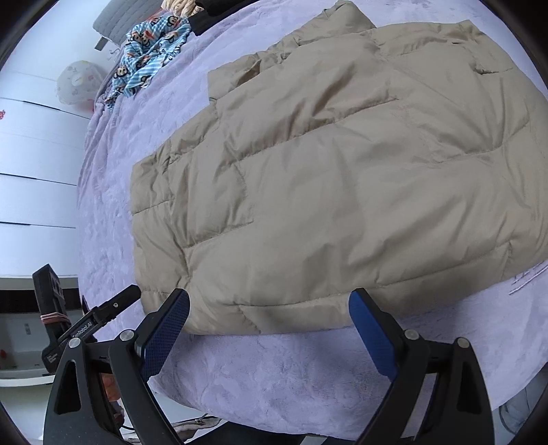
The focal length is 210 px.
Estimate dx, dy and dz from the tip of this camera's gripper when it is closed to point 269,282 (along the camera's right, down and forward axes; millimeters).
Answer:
(0, 3, 41)

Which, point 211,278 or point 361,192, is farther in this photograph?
point 211,278

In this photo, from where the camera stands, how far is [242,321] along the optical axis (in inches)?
7.31

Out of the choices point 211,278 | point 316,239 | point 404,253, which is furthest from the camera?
point 211,278

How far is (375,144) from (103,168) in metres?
0.78

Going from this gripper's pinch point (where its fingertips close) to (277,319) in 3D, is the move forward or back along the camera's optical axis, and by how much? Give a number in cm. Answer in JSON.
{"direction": "forward", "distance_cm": 3.5}

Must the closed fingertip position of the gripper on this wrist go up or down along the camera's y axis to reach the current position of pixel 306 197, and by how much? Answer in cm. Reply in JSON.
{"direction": "up", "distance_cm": 6.4}

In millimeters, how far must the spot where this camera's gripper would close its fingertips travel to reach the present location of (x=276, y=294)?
38

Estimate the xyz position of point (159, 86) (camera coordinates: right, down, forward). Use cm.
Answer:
(-28.1, -38.3, 39.5)

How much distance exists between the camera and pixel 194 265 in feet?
0.76

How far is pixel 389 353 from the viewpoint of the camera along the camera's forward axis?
62mm

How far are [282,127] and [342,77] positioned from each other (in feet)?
0.26

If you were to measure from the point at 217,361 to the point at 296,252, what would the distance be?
0.589ft

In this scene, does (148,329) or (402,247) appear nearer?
(148,329)

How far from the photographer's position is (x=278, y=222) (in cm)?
16.8

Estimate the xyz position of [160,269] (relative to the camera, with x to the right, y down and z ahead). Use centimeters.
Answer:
(-14.4, 4.7, 25.4)

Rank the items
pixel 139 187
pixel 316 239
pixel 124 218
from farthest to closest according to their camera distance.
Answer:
pixel 124 218, pixel 139 187, pixel 316 239

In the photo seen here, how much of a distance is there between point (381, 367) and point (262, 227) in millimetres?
139

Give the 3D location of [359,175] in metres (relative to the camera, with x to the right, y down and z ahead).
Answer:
(0.067, -0.043, 0.140)

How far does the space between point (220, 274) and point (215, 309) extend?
0.118 feet

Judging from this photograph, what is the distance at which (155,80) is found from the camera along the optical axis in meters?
0.40

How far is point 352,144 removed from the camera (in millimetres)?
142

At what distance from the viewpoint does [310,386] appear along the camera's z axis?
0.541 ft

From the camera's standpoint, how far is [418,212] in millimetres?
114

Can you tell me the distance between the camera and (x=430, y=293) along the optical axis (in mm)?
103

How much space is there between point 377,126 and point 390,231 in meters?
0.08

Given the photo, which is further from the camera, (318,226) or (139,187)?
(139,187)
